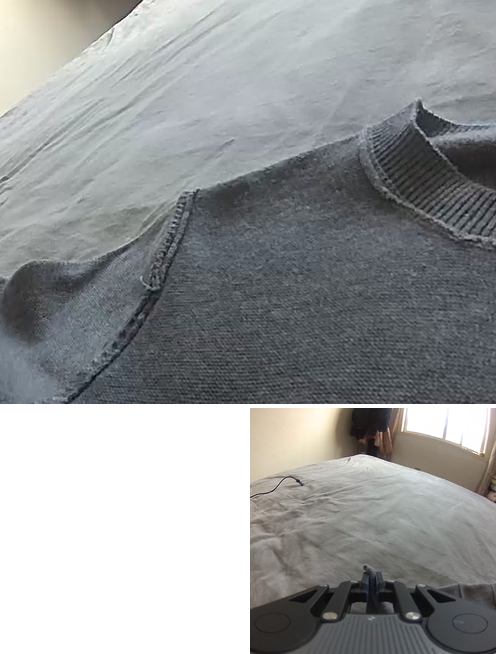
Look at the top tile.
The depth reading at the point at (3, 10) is 187.1 cm.
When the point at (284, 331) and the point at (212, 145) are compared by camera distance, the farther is the point at (212, 145).
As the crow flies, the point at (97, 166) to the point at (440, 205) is 32.8 cm.
